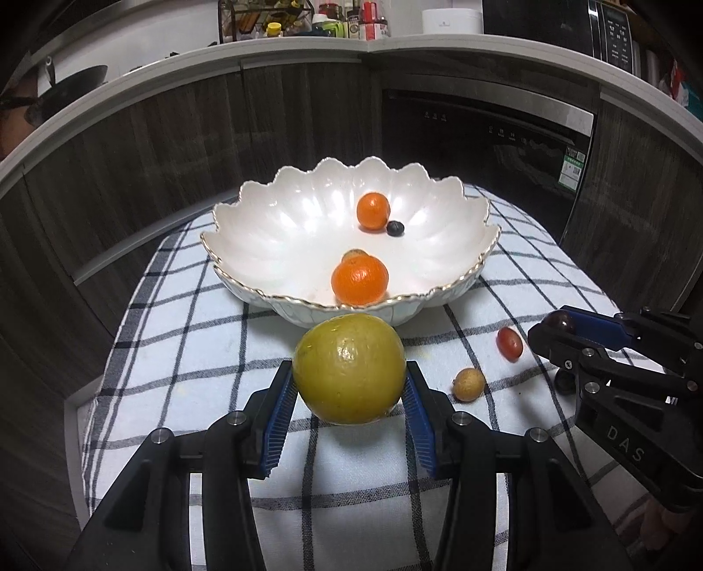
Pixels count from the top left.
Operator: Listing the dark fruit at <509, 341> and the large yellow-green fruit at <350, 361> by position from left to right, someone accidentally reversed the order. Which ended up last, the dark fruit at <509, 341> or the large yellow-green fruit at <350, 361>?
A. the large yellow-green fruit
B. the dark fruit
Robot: A
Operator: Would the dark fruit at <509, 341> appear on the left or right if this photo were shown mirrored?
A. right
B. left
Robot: B
